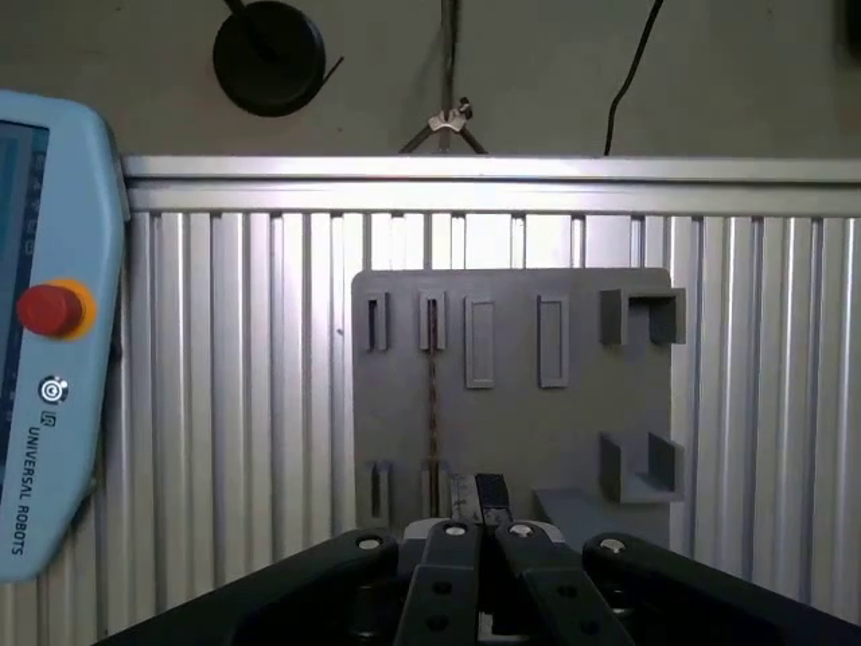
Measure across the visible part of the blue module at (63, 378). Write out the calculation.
Actual span ≈ 26.2 cm
Edge pixels: (63, 101), (63, 534)
Span in the image = 534 - 101 = 433 px
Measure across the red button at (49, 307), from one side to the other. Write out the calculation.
Actual span ≈ 2.8 cm
Edge pixels: (49, 285), (49, 335)
Span in the image = 335 - 285 = 50 px
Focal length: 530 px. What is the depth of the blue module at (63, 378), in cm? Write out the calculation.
Distance = focal length * actual span / span in the image = 530 * 26.2 / 433 = 32.1 cm
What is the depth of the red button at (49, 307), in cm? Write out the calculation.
Distance = focal length * actual span / span in the image = 530 * 2.8 / 50 = 29.7 cm
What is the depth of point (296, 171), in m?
0.344
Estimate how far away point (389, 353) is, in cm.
34.2
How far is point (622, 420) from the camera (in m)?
0.345
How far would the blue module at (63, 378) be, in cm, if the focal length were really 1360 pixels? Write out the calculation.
Distance = focal length * actual span / span in the image = 1360 * 26.2 / 433 = 82.3 cm
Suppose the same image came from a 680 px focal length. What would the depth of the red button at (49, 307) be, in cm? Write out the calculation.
Distance = focal length * actual span / span in the image = 680 * 2.8 / 50 = 38.1 cm
